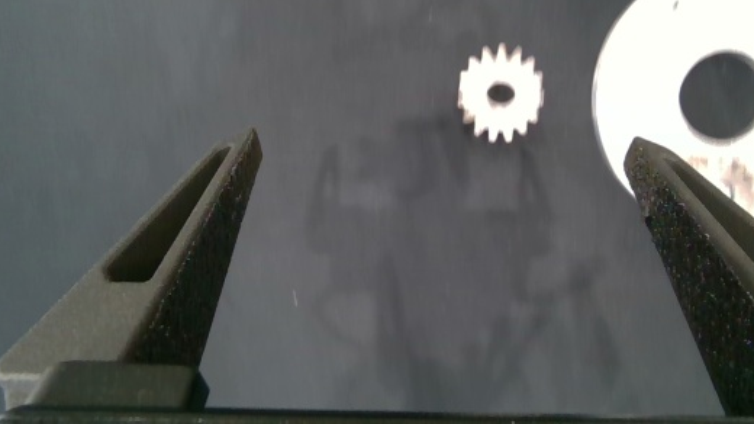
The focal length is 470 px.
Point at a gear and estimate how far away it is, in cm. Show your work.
Position in the image: (502, 73)
Edge pixels: (500, 44), (500, 134)
Size in pixels = 134 − 44 = 90 px
Physical size ≈ 4.5 cm
Depth = focal length × physical size / size in pixels = 470 × 4.5 / 90 = 23.5 cm
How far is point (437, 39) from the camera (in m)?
0.254
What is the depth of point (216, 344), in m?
0.268
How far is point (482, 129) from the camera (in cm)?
23.4
